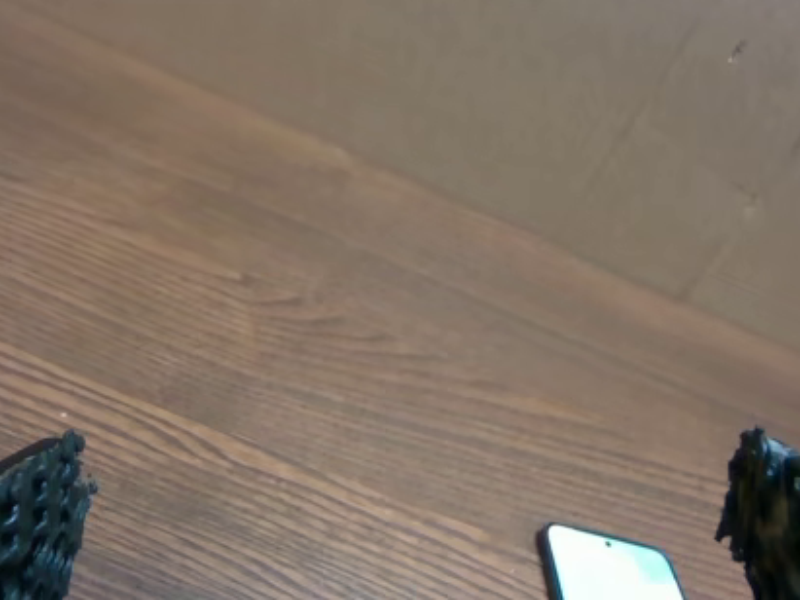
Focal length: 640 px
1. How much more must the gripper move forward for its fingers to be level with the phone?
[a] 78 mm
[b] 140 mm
b
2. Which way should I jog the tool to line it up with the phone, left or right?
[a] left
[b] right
b
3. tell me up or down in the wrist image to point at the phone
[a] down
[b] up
a
